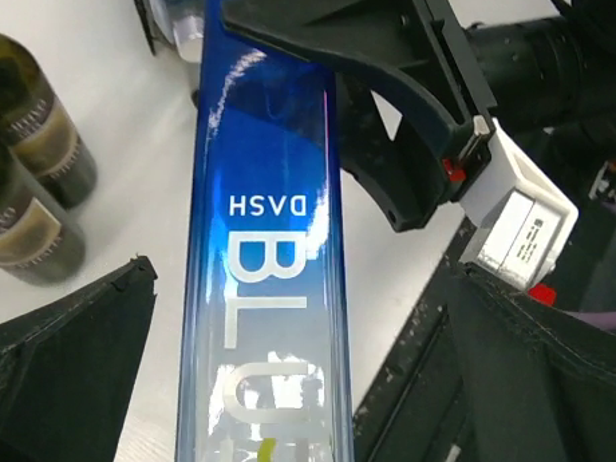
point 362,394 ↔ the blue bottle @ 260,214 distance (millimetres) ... 360
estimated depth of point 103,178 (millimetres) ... 561
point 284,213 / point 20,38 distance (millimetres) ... 563
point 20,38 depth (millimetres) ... 608
